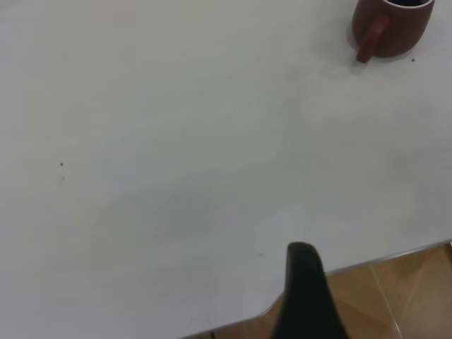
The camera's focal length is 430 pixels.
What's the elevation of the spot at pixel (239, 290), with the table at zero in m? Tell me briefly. Its height is 0.000 m.
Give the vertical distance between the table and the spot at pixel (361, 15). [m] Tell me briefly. Its height is 0.055 m.
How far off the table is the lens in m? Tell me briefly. It's 0.475 m up.
